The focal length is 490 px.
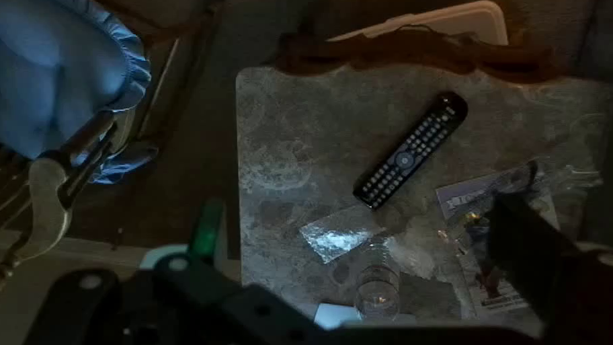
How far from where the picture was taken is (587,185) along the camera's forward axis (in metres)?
0.697

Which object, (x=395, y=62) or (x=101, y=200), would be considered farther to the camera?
(x=101, y=200)

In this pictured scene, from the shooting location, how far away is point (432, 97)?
0.730m

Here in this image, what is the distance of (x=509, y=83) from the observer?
0.706 meters

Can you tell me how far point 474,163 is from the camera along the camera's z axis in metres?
0.754

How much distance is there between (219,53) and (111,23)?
1.498ft

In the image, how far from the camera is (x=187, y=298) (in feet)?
0.338

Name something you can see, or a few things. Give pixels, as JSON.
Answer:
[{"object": "clear bag", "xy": [339, 234]}]

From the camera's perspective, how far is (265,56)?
1296 millimetres

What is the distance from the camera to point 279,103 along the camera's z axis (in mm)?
776

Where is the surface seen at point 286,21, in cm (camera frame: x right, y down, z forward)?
(-5.1, -38.7, 124.4)

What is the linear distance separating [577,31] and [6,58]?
1.229 meters

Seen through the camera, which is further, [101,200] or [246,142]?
[101,200]

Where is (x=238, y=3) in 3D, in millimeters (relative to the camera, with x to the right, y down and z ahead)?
(-177, -439, 1253)

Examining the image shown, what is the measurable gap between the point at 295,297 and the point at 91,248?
106.0 centimetres

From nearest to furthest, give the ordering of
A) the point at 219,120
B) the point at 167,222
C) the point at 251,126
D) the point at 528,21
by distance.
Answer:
the point at 251,126
the point at 528,21
the point at 219,120
the point at 167,222

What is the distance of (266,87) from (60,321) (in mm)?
696

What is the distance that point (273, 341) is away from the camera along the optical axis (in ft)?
0.277
